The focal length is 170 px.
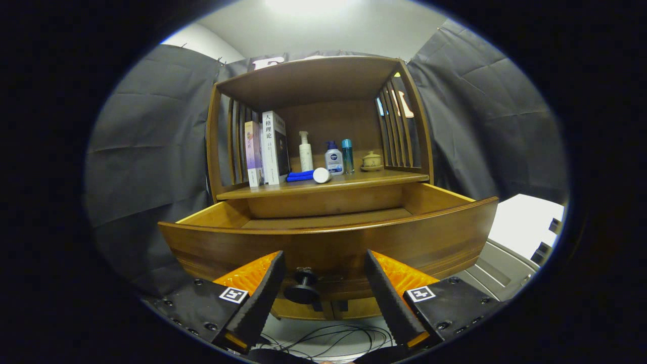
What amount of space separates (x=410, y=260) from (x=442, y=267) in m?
0.063

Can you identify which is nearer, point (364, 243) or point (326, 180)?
point (364, 243)

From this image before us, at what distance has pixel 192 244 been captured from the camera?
0.486ft

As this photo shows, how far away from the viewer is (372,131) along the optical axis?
65.6 cm

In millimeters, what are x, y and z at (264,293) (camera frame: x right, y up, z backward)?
(-39, -74, -76)

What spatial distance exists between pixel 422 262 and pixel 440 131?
1.164 meters

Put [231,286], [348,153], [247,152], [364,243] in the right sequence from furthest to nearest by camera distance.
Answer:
1. [348,153]
2. [247,152]
3. [364,243]
4. [231,286]

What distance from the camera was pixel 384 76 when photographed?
408 millimetres

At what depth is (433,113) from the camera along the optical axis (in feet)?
3.129

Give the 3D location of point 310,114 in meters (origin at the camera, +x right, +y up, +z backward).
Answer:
(-0.075, 0.369, -0.650)

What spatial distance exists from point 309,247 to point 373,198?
35.6 centimetres

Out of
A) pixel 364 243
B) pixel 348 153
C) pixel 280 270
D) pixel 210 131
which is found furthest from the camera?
pixel 348 153

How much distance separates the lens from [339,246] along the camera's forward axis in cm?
14.4

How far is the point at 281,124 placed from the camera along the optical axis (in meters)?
0.552

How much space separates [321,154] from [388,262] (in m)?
0.613

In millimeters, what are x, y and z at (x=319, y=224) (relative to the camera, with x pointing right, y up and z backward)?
(-22, -108, -426)

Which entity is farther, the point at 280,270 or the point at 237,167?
the point at 237,167

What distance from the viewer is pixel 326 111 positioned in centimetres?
64.8

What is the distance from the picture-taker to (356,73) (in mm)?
393

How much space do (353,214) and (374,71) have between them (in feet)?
1.717

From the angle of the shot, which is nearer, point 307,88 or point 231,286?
point 231,286

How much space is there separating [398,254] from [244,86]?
60.3 cm

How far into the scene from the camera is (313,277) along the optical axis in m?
0.145
